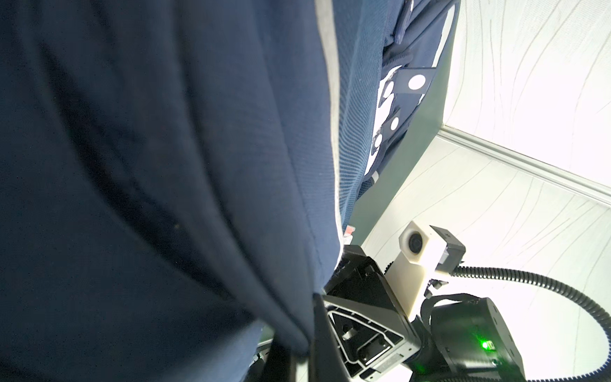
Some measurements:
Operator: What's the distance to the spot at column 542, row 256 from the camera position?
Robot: 0.61 meters.
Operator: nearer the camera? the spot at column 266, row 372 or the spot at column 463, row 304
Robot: The spot at column 266, row 372.
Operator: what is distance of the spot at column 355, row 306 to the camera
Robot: 0.18 meters.
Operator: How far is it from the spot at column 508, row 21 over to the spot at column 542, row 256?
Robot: 0.53 meters.
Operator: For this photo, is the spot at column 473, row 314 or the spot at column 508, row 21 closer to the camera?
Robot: The spot at column 473, row 314.
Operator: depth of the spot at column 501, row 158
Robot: 0.69 meters.
